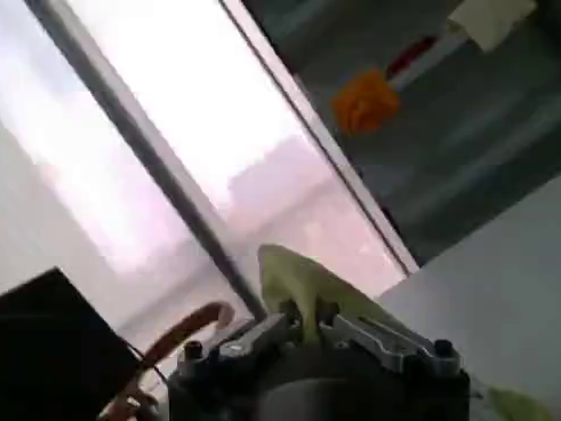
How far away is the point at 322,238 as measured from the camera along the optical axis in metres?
1.776

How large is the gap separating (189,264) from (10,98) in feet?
3.767

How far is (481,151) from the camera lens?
3.995 feet

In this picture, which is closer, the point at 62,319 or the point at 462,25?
the point at 62,319

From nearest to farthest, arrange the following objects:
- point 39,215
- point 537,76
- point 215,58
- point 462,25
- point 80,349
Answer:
1. point 80,349
2. point 462,25
3. point 537,76
4. point 215,58
5. point 39,215

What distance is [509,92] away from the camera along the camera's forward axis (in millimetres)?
1451

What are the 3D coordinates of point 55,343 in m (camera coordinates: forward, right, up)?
(0.782, -0.470, -0.278)

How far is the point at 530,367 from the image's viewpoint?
333mm

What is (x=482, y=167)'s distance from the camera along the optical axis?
1.113 m

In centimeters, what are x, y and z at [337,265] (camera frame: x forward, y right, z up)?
(178.6, 27.1, -26.3)

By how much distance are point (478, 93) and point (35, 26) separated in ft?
6.366

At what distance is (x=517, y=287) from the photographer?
0.439 m

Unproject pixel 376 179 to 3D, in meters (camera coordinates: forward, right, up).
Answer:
(1.518, 0.387, 0.126)

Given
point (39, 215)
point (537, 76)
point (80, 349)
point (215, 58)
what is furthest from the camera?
point (39, 215)

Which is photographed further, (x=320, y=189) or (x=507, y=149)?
(x=320, y=189)

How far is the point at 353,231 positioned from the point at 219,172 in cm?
68.4

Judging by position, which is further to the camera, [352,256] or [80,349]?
[352,256]

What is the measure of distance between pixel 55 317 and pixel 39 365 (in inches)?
4.26

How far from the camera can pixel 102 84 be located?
175.0 centimetres

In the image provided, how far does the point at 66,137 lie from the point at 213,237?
2.770 feet

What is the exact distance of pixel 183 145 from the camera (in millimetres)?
1777

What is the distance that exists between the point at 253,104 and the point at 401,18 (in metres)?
0.696

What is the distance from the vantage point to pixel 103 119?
5.847 ft
